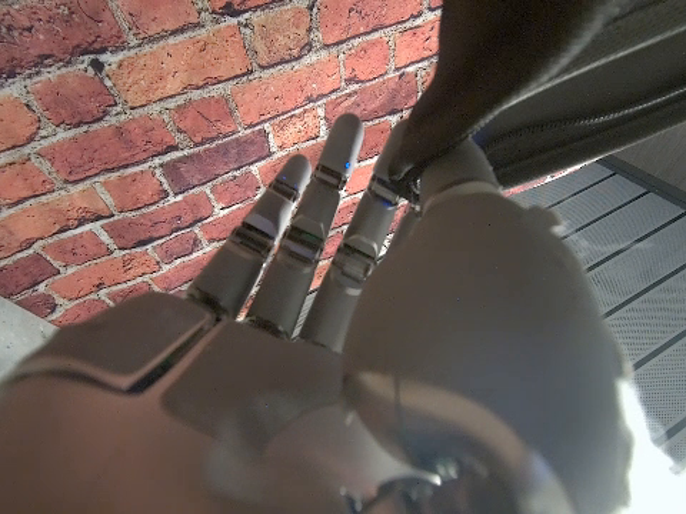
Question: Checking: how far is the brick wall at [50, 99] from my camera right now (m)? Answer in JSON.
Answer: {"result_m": 0.431}

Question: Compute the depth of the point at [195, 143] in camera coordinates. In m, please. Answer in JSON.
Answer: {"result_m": 0.526}

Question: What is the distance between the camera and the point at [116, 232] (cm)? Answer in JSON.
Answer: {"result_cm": 57.7}

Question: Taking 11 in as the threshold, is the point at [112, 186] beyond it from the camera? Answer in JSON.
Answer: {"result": true}

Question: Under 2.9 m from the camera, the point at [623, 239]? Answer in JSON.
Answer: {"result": true}

